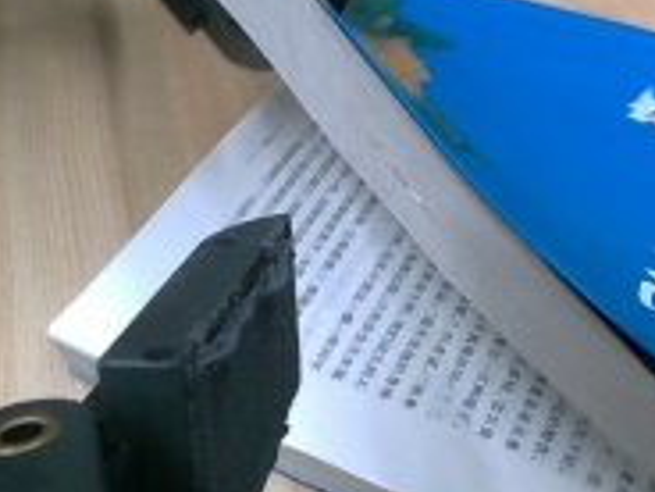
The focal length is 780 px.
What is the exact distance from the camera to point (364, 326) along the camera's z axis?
0.203m

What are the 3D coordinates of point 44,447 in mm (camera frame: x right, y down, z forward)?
(-22, 16, 66)

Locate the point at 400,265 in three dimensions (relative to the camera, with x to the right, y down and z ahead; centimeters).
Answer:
(2.0, 0.5, 21.2)

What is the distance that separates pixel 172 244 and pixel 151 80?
9.6 centimetres

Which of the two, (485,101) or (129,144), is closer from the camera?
(485,101)

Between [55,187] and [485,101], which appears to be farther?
[55,187]

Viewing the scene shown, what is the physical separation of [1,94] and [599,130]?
0.221 metres

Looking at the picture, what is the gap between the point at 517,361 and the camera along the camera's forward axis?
18.8 cm

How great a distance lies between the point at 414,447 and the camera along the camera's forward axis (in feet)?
0.593

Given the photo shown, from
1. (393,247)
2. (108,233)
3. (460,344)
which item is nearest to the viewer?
(460,344)

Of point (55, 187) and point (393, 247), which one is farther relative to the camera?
point (55, 187)

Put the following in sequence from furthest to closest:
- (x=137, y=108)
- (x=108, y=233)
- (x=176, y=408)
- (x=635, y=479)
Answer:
(x=137, y=108)
(x=108, y=233)
(x=635, y=479)
(x=176, y=408)

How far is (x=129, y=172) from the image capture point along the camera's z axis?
0.273m

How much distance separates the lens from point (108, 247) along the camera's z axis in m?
0.254

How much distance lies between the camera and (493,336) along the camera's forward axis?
0.635ft

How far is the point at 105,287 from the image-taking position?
226mm

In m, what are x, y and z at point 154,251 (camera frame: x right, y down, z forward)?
(-0.048, 0.001, 0.230)

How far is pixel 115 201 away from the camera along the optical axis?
0.267m

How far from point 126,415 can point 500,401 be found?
129 millimetres

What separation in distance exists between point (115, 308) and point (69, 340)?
14 millimetres

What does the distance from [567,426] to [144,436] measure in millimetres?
129

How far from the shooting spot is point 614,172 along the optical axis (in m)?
0.196

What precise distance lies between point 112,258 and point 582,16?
0.163 meters
